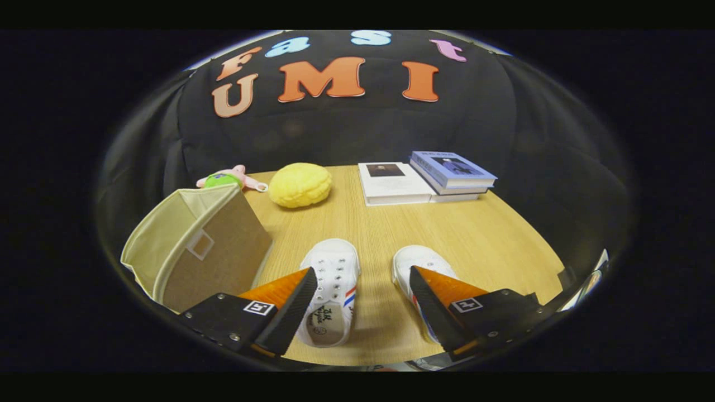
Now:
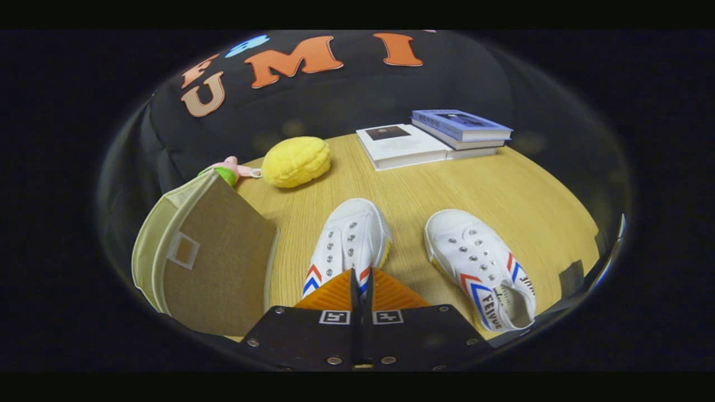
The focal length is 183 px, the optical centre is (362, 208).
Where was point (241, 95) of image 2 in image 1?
[266, 106]
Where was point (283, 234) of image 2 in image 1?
[277, 246]
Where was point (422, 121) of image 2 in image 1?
[418, 163]
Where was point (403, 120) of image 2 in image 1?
[402, 158]
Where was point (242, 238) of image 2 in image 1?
[246, 242]
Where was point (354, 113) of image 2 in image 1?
[361, 144]
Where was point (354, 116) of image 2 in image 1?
[360, 147]
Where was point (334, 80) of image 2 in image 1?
[352, 108]
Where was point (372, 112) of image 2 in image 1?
[377, 145]
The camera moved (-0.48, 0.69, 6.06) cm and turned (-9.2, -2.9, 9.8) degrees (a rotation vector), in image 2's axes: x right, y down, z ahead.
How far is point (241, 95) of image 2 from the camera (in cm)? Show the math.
Match in image 1: (266, 106)
Lens distortion: too large to triangulate
Estimated depth ≈ 47.4 cm
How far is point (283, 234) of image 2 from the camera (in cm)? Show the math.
Match in image 1: (277, 246)
Lens distortion: too large to triangulate
Estimated depth ≈ 28.5 cm
